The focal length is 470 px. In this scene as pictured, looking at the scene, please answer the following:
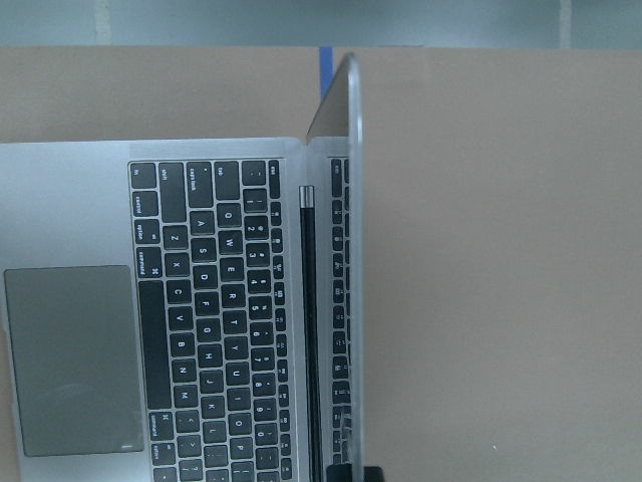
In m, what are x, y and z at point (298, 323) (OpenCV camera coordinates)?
(-0.015, 0.055, 0.316)

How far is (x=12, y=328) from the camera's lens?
1.012ft

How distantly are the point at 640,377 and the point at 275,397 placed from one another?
0.334 m

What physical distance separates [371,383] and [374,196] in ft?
0.498

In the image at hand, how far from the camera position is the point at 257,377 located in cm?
32.1

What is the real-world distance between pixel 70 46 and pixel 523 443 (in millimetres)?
477

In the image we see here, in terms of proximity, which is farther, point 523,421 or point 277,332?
point 523,421

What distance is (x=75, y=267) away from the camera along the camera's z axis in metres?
0.304

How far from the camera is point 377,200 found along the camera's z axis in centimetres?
36.5

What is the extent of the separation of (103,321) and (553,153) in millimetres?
364

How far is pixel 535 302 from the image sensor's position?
39.4cm

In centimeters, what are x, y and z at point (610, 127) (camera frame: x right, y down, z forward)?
(24.0, -9.6, 38.5)

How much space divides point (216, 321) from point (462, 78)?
26.1 cm

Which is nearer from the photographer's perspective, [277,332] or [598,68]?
[277,332]

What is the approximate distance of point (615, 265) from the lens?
0.401 metres

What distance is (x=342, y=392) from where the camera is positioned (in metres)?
0.188

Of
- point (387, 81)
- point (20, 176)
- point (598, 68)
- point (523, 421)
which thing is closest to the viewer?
point (20, 176)

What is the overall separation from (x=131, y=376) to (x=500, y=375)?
294mm

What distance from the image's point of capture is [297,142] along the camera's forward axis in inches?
12.06

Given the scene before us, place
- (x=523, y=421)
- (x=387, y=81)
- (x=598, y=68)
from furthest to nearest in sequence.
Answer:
(x=523, y=421) → (x=598, y=68) → (x=387, y=81)

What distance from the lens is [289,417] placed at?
0.326 metres

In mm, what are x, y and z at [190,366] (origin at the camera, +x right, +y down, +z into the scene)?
(-89, 84, 317)

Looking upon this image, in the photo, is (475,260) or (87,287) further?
(475,260)
